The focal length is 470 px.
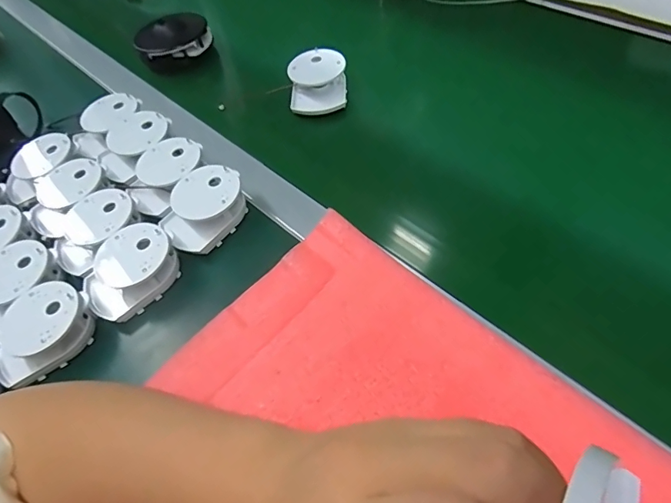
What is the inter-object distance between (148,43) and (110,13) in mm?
782

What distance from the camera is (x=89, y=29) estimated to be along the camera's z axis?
126.6 centimetres

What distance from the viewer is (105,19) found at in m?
1.221

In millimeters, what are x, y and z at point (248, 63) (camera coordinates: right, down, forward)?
(-225, -490, 1211)

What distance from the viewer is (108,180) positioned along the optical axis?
46.2 cm

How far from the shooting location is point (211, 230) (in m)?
0.428

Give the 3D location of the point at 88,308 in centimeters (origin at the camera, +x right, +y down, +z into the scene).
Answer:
(-20.1, 4.6, 38.0)

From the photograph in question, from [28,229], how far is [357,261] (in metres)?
0.319

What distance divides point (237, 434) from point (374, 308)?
158mm

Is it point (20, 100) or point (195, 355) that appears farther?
point (20, 100)

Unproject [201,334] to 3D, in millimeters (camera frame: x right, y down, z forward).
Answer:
(-102, 63, 355)

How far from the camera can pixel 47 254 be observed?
40.1 centimetres

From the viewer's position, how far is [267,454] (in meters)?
0.185

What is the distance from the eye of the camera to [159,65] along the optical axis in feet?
1.970

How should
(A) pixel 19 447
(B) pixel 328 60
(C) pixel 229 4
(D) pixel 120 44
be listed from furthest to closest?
(D) pixel 120 44 → (C) pixel 229 4 → (B) pixel 328 60 → (A) pixel 19 447

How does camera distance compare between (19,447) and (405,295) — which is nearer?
(19,447)

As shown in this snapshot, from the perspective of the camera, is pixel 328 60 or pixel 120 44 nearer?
pixel 328 60

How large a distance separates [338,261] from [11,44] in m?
0.688

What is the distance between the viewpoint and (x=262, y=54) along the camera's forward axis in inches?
46.07

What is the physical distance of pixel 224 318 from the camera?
357 millimetres

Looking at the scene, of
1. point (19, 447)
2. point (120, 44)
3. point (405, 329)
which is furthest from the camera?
point (120, 44)

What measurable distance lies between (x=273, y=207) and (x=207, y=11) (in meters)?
0.956

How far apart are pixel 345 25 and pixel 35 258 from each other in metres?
0.828
